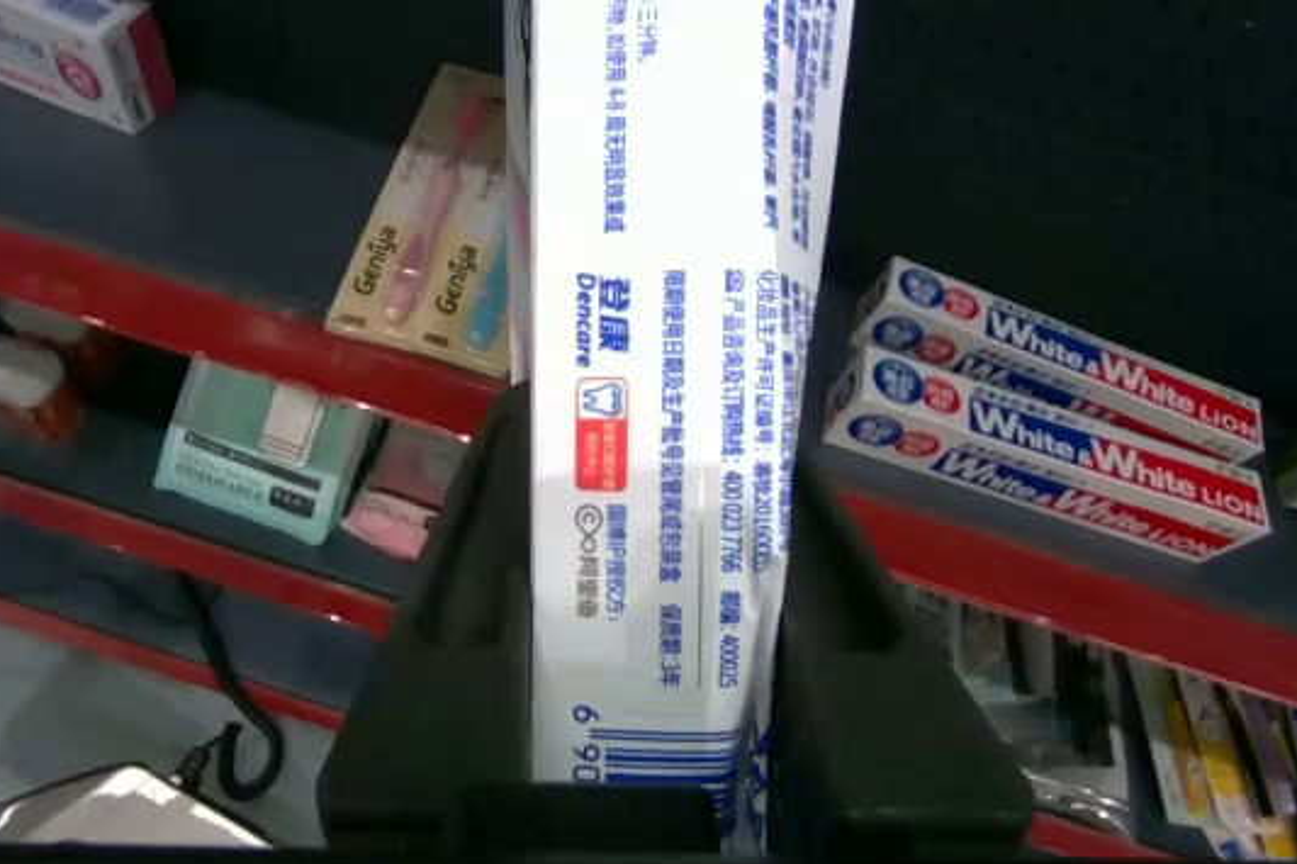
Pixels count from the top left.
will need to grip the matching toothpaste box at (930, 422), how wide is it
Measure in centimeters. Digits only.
5.0
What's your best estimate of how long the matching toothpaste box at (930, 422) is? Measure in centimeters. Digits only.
21.6
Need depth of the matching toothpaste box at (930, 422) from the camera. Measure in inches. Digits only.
15.1
